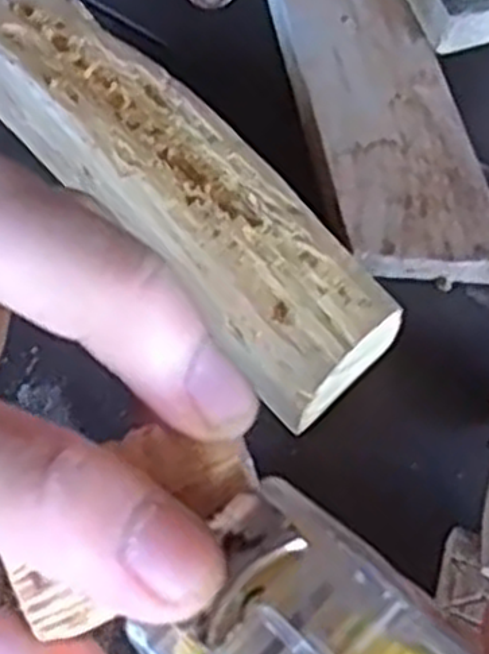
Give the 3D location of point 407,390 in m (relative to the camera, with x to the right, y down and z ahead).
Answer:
(0.057, 0.021, 0.348)

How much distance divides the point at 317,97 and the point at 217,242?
0.312ft

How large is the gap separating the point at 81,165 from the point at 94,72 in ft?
0.136

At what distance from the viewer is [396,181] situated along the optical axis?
36.6cm

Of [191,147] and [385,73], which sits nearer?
[191,147]

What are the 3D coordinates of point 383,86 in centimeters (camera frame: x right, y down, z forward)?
(5.7, -9.9, 39.0)

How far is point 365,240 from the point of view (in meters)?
0.353

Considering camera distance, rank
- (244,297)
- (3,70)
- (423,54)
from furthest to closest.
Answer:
(423,54) → (3,70) → (244,297)

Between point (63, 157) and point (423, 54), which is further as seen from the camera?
point (423, 54)

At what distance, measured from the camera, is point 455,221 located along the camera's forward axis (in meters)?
0.359

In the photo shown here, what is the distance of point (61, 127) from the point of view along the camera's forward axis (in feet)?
1.149

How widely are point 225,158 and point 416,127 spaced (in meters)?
0.084

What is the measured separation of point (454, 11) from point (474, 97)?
1.41 inches

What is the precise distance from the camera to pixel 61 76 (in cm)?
35.3

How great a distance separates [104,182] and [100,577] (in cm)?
24.7

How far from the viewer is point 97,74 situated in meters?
0.365

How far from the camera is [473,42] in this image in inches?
15.61

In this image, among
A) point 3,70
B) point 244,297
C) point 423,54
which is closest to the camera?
point 244,297

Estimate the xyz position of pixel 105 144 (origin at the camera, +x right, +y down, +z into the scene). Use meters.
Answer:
(-0.050, -0.066, 0.339)

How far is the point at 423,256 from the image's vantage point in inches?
13.77

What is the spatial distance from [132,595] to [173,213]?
22.8 cm

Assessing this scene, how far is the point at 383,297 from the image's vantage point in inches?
12.87
